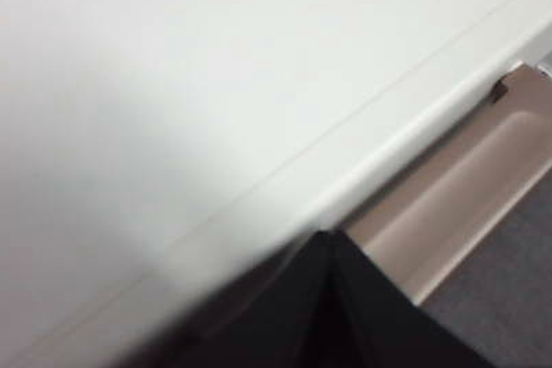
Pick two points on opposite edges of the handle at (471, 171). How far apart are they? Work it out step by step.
Real size ≈ 2.3 cm
Opposite edges: (446, 145), (509, 210)
Apparent size = √((509 - 446)² + (210 - 145)²) = 91 px
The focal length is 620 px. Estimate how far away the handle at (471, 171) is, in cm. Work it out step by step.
Distance = focal length · real size / apparent size = 620 · 2.3 / 91 = 15.7 cm
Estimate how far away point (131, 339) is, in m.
0.111
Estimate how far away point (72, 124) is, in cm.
13.6
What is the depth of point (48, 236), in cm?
12.0
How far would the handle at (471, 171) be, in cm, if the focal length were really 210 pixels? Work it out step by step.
Distance = focal length · real size / apparent size = 210 · 2.3 / 91 = 5.3 cm
